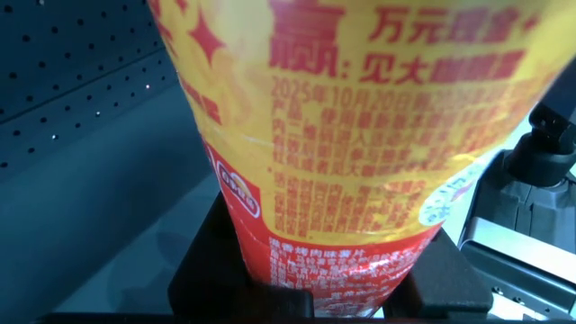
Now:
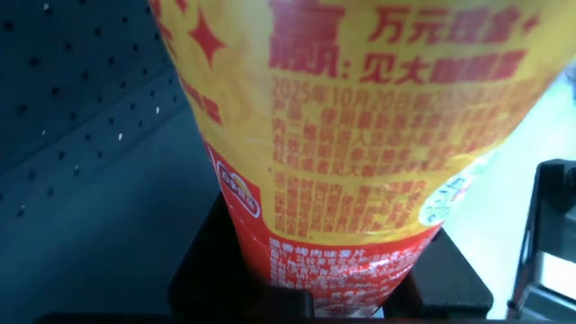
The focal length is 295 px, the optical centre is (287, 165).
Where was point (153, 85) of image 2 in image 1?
[128, 71]
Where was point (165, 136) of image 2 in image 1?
[136, 114]
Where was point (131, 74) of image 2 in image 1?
[111, 60]
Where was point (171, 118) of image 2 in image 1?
[143, 101]
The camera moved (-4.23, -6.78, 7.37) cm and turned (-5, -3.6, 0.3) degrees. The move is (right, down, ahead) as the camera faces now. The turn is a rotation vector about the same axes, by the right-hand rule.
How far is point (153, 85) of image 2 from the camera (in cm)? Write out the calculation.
Match in image 1: (128, 71)
Lens distortion: small
Corrected for the turn = (128, 71) rotated by (5, 3.6, -0.3) degrees = (146, 46)
Shift in y = 46 - 85 = -39 px
Pixels from centre = 46 - 165 = -119 px
Depth = (focal length * move down - pixels from centre * move ahead) / shift = (295 * (-6.78) - (-119) * 7.37) / (-39) = (-2000.1 - (-877.03)) / (-39) = -1123.07 / (-39) = 28.8 cm
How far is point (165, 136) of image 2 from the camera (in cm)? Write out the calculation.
Match in image 1: (136, 114)
Lens distortion: small
Corrected for the turn = (136, 114) rotated by (5, 3.6, -0.3) degrees = (156, 90)
Shift in y = 90 - 136 = -46 px
Pixels from centre = 90 - 165 = -75 px
Depth = (focal length * move down - pixels from centre * move ahead) / shift = (295 * (-6.78) - (-75) * 7.37) / (-46) = (-2000.1 - (-552.75)) / (-46) = -1447.35 / (-46) = 31.5 cm
